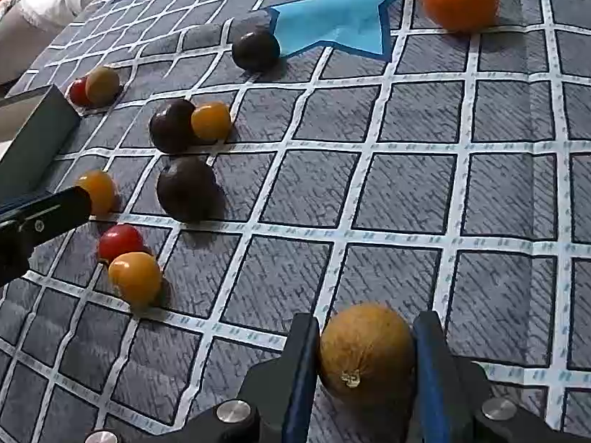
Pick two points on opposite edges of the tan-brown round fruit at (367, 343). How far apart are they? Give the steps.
Real size ≈ 2.6 cm
Opposite edges: (365, 406), (369, 303)
Apparent size = sqrt((369 - 365)^2 + (406 - 303)^2) = 103 px
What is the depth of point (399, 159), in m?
0.17
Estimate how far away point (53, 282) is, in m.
0.19
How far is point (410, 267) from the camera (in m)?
0.15
